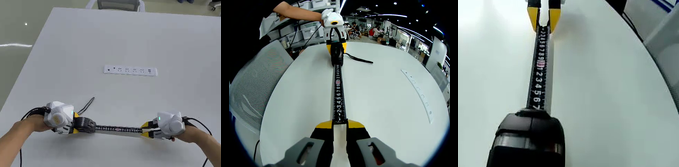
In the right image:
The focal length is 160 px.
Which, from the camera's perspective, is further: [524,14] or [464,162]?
[524,14]

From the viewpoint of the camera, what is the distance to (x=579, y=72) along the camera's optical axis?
255 millimetres

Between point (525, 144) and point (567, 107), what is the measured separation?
130mm

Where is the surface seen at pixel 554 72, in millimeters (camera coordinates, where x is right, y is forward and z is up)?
(-20, 245, 17)

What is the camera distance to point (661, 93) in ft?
0.90

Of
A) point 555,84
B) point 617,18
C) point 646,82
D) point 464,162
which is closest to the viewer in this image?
point 464,162

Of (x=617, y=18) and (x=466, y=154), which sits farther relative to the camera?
(x=617, y=18)

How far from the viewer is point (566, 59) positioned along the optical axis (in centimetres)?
27.2

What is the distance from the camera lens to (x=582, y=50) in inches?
11.90

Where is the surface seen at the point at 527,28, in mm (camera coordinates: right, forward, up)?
(-82, 331, 123)

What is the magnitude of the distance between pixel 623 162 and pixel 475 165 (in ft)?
0.55

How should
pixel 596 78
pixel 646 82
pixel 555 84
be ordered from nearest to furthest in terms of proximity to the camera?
1. pixel 555 84
2. pixel 596 78
3. pixel 646 82

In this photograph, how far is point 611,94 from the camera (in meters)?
0.24

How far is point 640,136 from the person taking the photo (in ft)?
0.65

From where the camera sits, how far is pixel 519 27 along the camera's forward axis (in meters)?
0.33

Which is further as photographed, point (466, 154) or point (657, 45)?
point (657, 45)

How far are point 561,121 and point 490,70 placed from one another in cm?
13.3

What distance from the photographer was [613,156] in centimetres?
17.0

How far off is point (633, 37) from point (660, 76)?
0.14 m

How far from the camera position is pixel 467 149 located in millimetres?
138

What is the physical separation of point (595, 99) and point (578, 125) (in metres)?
0.05

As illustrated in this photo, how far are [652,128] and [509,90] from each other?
215mm

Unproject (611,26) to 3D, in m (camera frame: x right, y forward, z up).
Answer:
(0.124, 0.423, 0.162)
